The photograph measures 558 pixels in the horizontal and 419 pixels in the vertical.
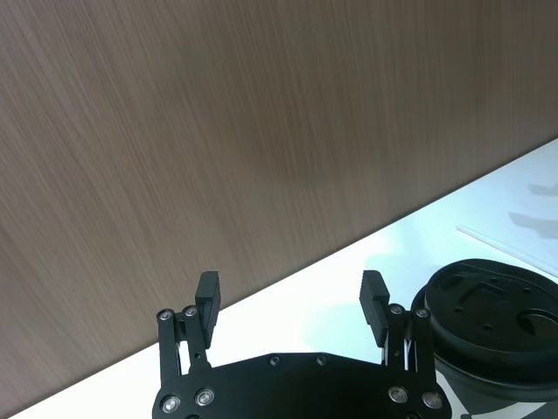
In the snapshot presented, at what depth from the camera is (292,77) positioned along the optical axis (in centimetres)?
36.9

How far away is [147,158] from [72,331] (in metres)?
0.196

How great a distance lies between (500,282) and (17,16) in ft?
1.258

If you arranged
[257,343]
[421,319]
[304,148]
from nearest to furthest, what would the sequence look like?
[421,319]
[257,343]
[304,148]

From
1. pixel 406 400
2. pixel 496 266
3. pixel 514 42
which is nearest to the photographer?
pixel 406 400

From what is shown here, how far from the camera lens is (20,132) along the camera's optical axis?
28.3 centimetres

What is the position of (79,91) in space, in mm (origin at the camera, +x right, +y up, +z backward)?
(-171, 101, -292)

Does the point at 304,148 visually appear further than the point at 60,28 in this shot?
Yes

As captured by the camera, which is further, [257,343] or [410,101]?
[410,101]

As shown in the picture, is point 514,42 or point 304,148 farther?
point 514,42

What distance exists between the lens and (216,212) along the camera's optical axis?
37.9cm

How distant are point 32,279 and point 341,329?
0.300m

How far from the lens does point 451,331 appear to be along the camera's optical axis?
0.174 m

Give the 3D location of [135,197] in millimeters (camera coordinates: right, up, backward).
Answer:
(-142, 12, -338)

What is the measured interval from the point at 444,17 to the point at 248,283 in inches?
16.21

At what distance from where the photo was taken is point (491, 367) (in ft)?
0.532

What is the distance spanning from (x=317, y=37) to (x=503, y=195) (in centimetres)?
34.1

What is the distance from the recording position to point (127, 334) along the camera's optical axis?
0.377 m

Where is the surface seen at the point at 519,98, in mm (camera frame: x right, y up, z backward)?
(374, 173, -533)

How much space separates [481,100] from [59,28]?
1.717 feet

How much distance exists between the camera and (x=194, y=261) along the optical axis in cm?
38.5

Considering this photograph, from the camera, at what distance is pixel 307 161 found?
0.408 metres

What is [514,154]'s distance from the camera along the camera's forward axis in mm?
571
